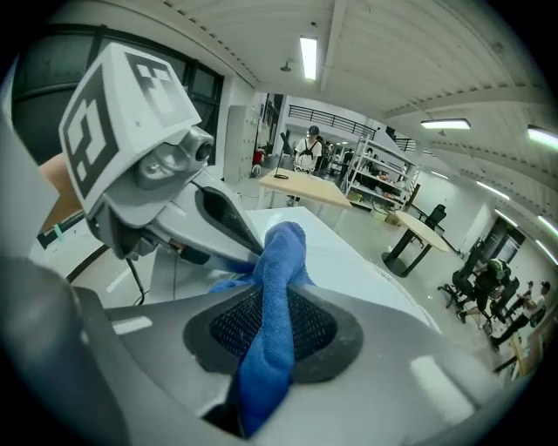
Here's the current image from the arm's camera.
How far away from the viewer does point <215, 132> sit, in centimeters? No need to be exact. Spell it out. two hundred fifty-five centimetres
What distance separates point <385, 179> from the camera, in centimeters? No need to be exact. Spell it out. two hundred ninety-nine centimetres
Does point <252, 200> or point <366, 188> sit farther from the camera? point <366, 188>
Tell me if point <378, 126> is beyond 300 centimetres from the camera. yep
